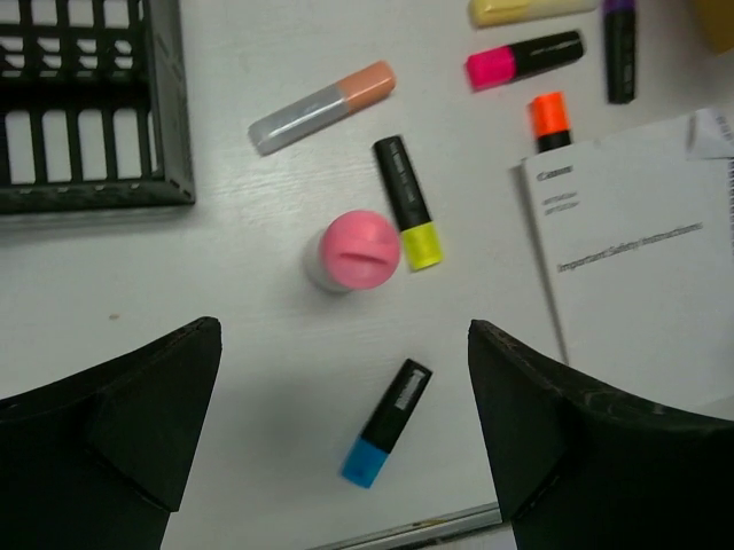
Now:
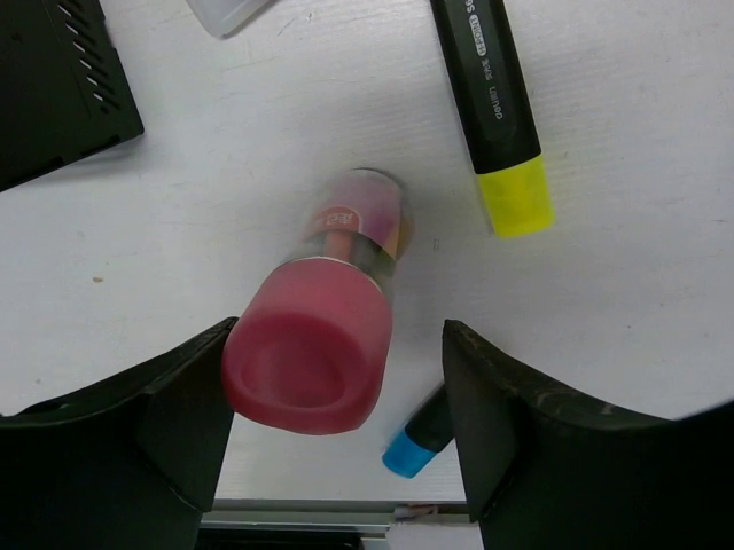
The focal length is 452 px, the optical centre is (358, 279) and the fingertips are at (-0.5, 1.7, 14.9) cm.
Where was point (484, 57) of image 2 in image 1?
[402, 173]
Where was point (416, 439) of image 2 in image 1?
[375, 442]
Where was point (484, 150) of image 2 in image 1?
[404, 218]
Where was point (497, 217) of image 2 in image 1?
[413, 257]
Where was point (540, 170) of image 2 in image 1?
[432, 229]
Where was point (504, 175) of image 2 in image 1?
[414, 231]
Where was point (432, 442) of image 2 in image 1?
[386, 444]
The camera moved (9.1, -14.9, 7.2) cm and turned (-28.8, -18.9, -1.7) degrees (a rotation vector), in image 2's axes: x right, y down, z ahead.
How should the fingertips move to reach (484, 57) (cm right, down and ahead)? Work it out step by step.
Same point in image 1: (402, 173)
Lens distortion: small
With the camera's turn undone = (402, 173) rotated by (28.8, 18.9, 1.7) degrees = (621, -160)
Disparity in y = -160 − 57 = -217 px
Pixels from centre = -160 − 279 = -439 px
Depth = (focal length × move down − pixels from centre × move ahead) ÷ disparity = (452 × (-14.9) − (-439) × 7.2) ÷ (-217) = (-6734.8 − (-3160.8)) ÷ (-217) = -3574 ÷ (-217) = 16.5 cm
Right of the camera = (x − centre x) × depth ÷ focal length = (484 − 358) × 16.5 ÷ 452 = 4.6 cm
Down from the camera = (y − centre y) × depth ÷ focal length = (57 − 279) × 16.5 ÷ 452 = -8.1 cm
Offset = (right, down, depth) − fingertips = (4.6, -8.1, 16.5) − (-0.5, 1.7, 14.9) = (5.1, -9.8, 1.6) cm
Between the fingers? no
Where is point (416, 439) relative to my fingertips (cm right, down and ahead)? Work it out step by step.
Same point in image 1: (375, 442)
Lens distortion: small
With the camera's turn undone = (375, 442) rotated by (28.8, 18.9, 1.7) degrees = (529, 211)
Disparity in y = 211 − 439 = -228 px
Pixels from centre = 211 − 279 = -68 px
Depth = (focal length × move down − pixels from centre × move ahead) ÷ disparity = (452 × (-14.9) − (-68) × 7.2) ÷ (-228) = (-6734.8 − (-489.6)) ÷ (-228) = -6245.2 ÷ (-228) = 27.4 cm
Right of the camera = (x − centre x) × depth ÷ focal length = (416 − 358) × 27.4 ÷ 452 = 3.5 cm
Down from the camera = (y − centre y) × depth ÷ focal length = (439 − 279) × 27.4 ÷ 452 = 9.7 cm
Offset = (right, down, depth) − fingertips = (3.5, 9.7, 27.4) − (-0.5, 1.7, 14.9) = (4.0, 8.0, 12.5) cm
Between the fingers? no
